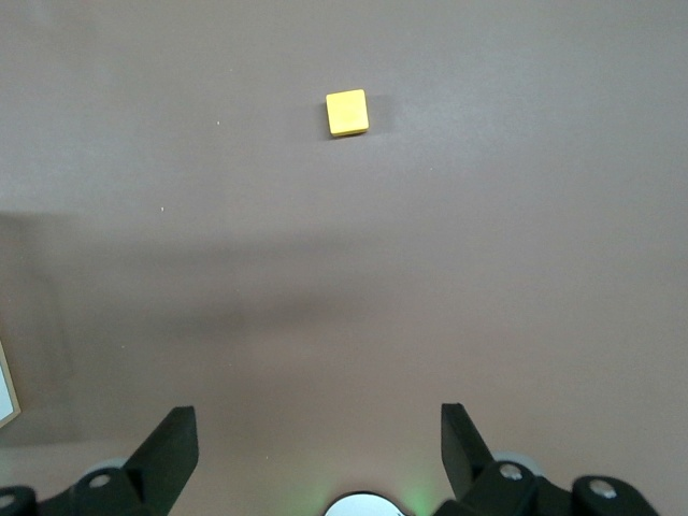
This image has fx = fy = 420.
<question>How far is the block seen at (x=347, y=112) located from the surface at (x=295, y=388)? Reply in plain English.</question>
<answer>Measured in 3D, the distance from the block seen at (x=347, y=112) to the surface at (x=295, y=388) is 432mm.</answer>
<question>How far is the surface at (x=205, y=430) located from the surface at (x=565, y=97)? Reply in plain English.</question>
<answer>Measured in 3D, the distance from the surface at (x=205, y=430) to the surface at (x=565, y=97) is 755mm.</answer>
<question>How far is the surface at (x=660, y=171) located from the surface at (x=119, y=356)? Reply in plain English.</question>
<answer>Measured in 3D, the distance from the surface at (x=660, y=171) to the surface at (x=119, y=356) is 868mm.</answer>
<question>How far is the surface at (x=377, y=162) located from the surface at (x=154, y=23)? Reply in plain English.</question>
<answer>Measured in 3D, the distance from the surface at (x=377, y=162) to the surface at (x=154, y=23) is 365mm.</answer>
<question>Find the distance between the surface at (x=154, y=23) and the camera. Reply in plain English.</question>
<answer>The distance between the camera and the surface at (x=154, y=23) comes out to 570mm.</answer>
<question>I want to know how far the block seen at (x=347, y=112) is from the camera. Reply in plain English.</question>
<answer>From the viewpoint of this photo, the block seen at (x=347, y=112) is 543mm away.</answer>
